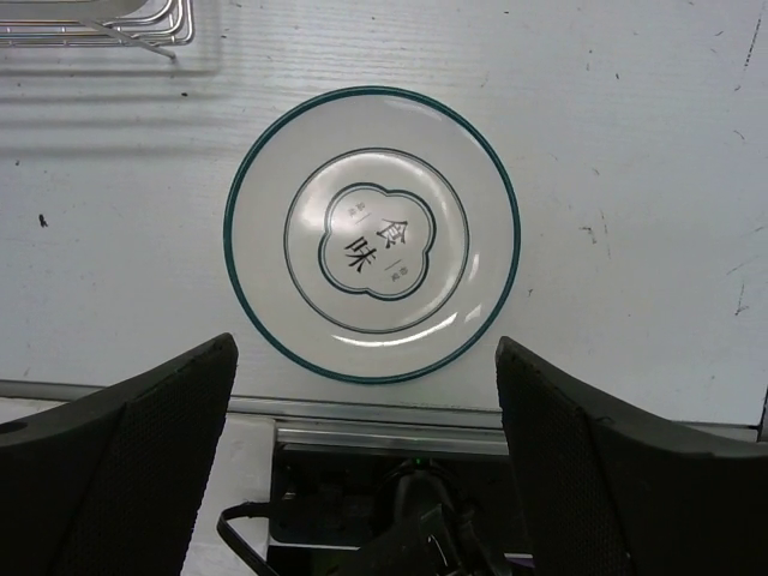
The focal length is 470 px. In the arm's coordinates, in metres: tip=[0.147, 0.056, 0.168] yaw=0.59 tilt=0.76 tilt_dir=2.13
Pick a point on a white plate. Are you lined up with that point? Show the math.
White plate: at (372, 221)
Spot straight below the gripper: (367, 291)
Offset right in the image ≈ 0.003 m
Offset up in the image ≈ 0.044 m
Image right, in the arm's axes = (cos(yaw), sin(yaw)) = (cos(0.59), sin(0.59)) = (0.831, 0.556)
Image up, in the arm's axes = (-sin(yaw), cos(yaw)) = (-0.556, 0.831)
Move = offset right · image right + offset up · image up = 0.003 · (0.831, 0.556) + 0.044 · (-0.556, 0.831) = (-0.022, 0.038) m
New position = tip + move = (0.147, 0.056) + (-0.022, 0.038) = (0.125, 0.094) m
Distance to move = √((-0.022)² + 0.038²) = 0.044 m
Lined up (within 0.02 m)? 0.044 ≥ 0.02, so no
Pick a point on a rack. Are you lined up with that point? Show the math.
Rack: at (163, 23)
Spot straight below the gripper: (367, 291)
Offset right in the image ≈ -0.124 m
Offset up in the image ≈ 0.162 m
Image right, in the arm's axes = (cos(yaw), sin(yaw)) = (cos(0.59), sin(0.59)) = (0.831, 0.556)
Image up, in the arm's axes = (-sin(yaw), cos(yaw)) = (-0.556, 0.831)
Move = offset right · image right + offset up · image up = -0.124 · (0.831, 0.556) + 0.162 · (-0.556, 0.831) = (-0.193, 0.066) m
New position = tip + move = (0.147, 0.056) + (-0.193, 0.066) = (-0.046, 0.122) m
Distance to move = √((-0.193)² + 0.066²) = 0.204 m
Lined up (within 0.02 m)? 0.204 ≥ 0.02, so no
